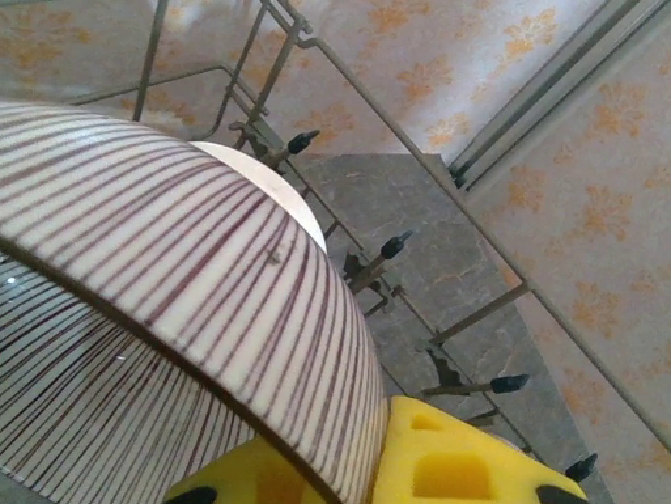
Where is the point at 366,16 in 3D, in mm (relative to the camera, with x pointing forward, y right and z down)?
(346, 22, -162)

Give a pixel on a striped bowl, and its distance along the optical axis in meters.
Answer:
(147,279), 0.050 meters

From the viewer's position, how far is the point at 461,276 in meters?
0.470

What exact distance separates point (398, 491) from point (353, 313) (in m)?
0.025

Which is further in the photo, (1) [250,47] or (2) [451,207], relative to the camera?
(2) [451,207]

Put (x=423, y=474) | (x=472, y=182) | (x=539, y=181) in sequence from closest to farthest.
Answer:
(x=423, y=474) → (x=539, y=181) → (x=472, y=182)

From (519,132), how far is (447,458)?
0.490m

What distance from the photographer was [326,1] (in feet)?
1.062

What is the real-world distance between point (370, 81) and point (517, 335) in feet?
0.863

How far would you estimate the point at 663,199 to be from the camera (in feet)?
1.363

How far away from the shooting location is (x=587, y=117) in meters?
0.463

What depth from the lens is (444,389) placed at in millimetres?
323

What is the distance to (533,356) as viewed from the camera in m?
0.461

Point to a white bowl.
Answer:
[281, 191]

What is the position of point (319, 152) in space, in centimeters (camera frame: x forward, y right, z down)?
(47.0, -1.4, -9.1)

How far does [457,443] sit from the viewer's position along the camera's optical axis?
0.074 metres

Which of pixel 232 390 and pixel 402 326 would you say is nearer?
pixel 232 390

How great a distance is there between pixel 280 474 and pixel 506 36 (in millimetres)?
428

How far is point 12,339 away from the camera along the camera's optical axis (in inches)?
4.88
